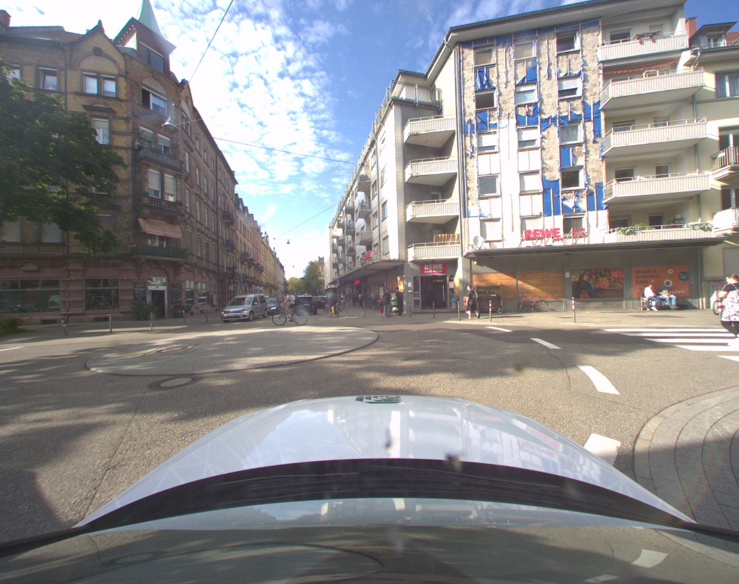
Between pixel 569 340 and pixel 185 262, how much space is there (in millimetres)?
25867

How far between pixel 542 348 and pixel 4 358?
14416 mm

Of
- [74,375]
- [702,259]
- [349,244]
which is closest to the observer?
[74,375]

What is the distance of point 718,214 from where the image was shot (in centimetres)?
1509

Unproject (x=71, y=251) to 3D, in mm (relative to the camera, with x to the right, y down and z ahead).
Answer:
(-20469, -2613, 18639)

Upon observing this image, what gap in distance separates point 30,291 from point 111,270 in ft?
15.3

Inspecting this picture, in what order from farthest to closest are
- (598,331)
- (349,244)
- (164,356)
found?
(349,244) → (598,331) → (164,356)

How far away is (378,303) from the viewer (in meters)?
24.5

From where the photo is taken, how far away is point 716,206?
603 inches

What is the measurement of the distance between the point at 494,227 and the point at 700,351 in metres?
12.4

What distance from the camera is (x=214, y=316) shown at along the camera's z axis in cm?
2361

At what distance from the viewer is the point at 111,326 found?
16.4m

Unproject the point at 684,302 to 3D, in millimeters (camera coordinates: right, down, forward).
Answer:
(17299, 661, 15454)

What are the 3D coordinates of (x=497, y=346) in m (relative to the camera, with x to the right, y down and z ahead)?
(3.19, 1.43, 7.19)

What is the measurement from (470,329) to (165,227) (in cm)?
2283

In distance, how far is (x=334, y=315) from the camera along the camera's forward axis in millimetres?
20592

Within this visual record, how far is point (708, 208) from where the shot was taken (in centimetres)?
1540

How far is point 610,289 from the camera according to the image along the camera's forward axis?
52.7 ft

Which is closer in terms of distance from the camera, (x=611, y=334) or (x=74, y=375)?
(x=74, y=375)

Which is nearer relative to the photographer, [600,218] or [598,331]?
[598,331]

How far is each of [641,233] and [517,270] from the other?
6.40 meters

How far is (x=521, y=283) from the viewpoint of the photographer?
1691 centimetres
